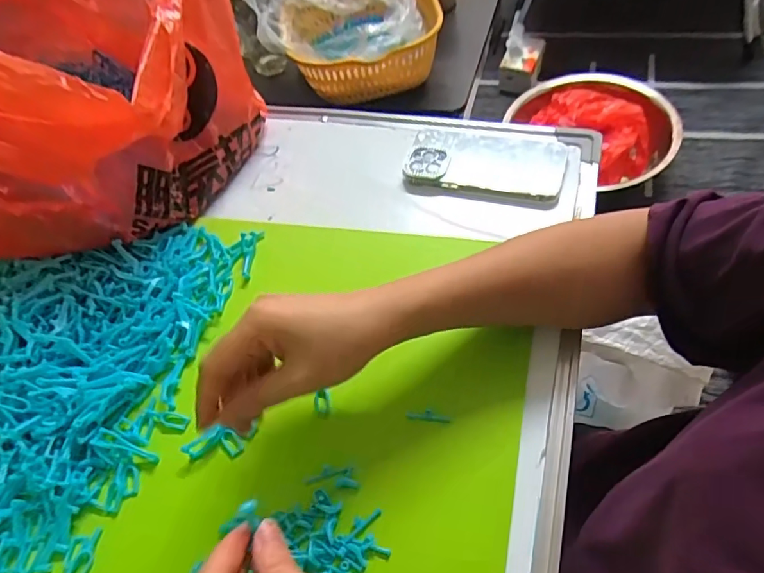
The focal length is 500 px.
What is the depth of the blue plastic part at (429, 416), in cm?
38.7
